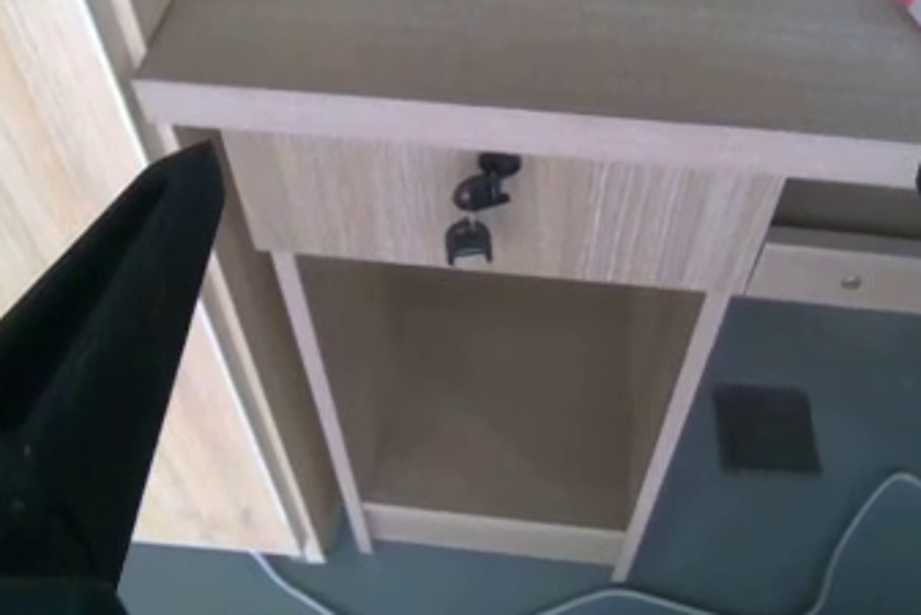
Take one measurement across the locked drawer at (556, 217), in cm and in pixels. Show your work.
Physical size ≈ 28.4 cm
Opposite edges: (239, 191), (760, 235)
Size in pixels = √((760 - 239)² + (235 - 191)²) = 523 px
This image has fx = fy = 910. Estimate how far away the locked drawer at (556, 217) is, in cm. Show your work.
Distance = focal length · physical size / size in pixels = 910 · 28.4 / 523 = 49.4 cm
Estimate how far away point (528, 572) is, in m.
0.99
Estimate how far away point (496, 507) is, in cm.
89.9
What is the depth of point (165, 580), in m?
0.97
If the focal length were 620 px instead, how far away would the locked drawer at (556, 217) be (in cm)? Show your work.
Distance = focal length · physical size / size in pixels = 620 · 28.4 / 523 = 33.7 cm
